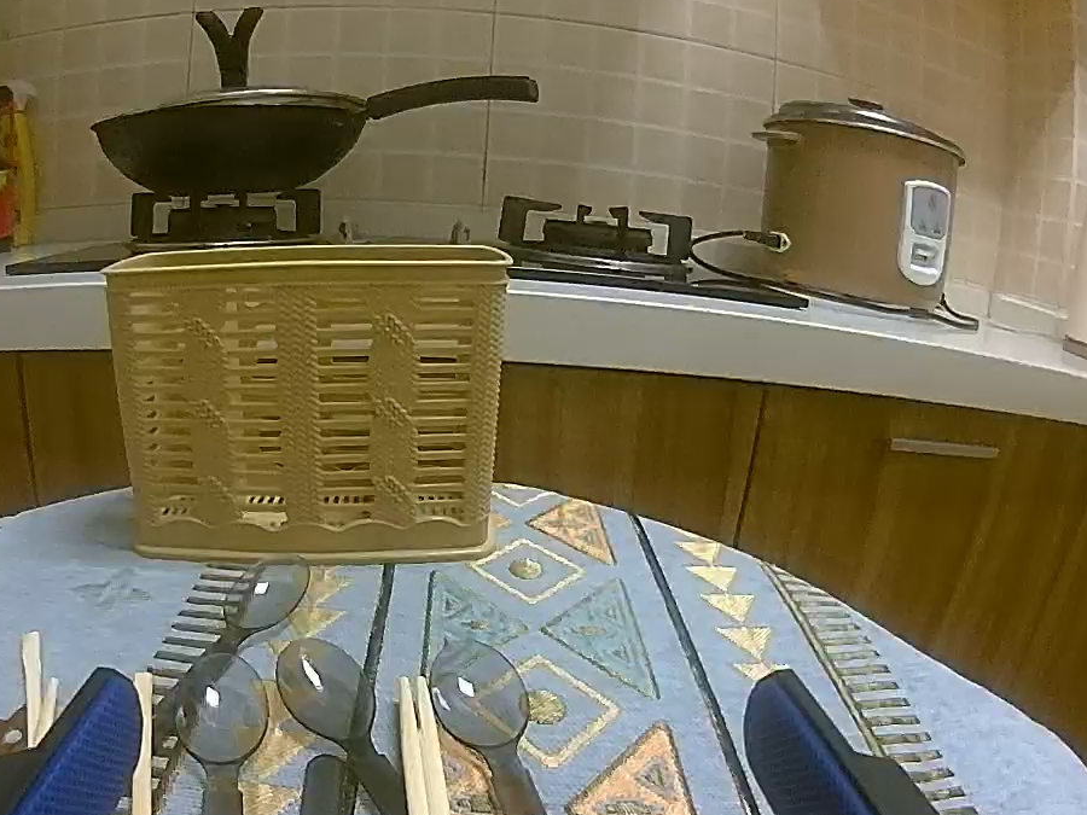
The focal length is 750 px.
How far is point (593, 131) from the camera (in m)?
1.00
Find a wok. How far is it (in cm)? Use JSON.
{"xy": [246, 137], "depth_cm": 65.3}
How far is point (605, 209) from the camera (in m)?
1.04
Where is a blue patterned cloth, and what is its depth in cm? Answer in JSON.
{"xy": [643, 633], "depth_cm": 30.9}
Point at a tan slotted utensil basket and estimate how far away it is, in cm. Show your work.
Location: (307, 399)
Edges: (120, 403), (497, 403)
Size in pixels = 497 - 120 = 377 px
Physical size ≈ 17.8 cm
Depth = focal length * physical size / size in pixels = 750 * 17.8 / 377 = 35.4 cm
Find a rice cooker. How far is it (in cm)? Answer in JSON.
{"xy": [858, 192], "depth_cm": 71.7}
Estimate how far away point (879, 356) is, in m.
0.53
